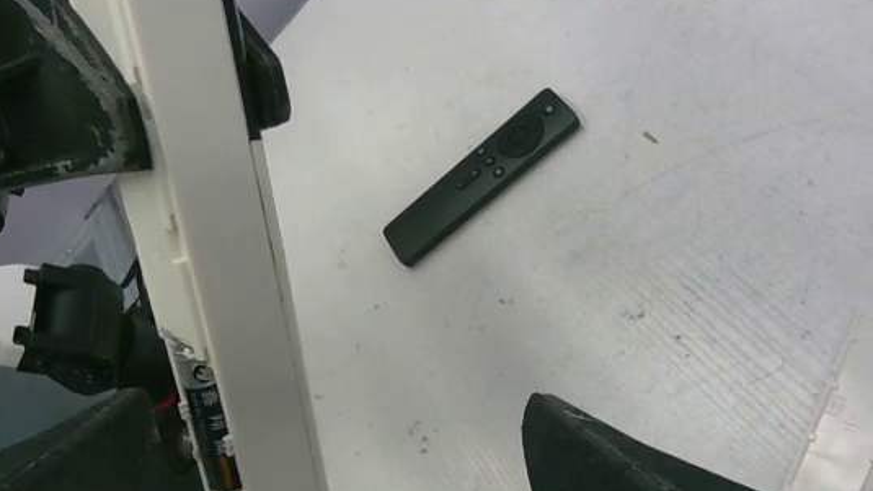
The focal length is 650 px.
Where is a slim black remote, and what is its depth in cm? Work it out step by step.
Pixel: (544, 123)
Opposite edges: (393, 249), (565, 105)
Size in pixels = sqrt((565 - 393)**2 + (249 - 105)**2) = 224 px
Real size ~ 14.8 cm
Distance from the camera = focal length * real size / size in pixels = 650 * 14.8 / 224 = 42.9 cm
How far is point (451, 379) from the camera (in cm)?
41.7
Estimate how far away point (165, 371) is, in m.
0.545
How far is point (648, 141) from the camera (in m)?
0.386
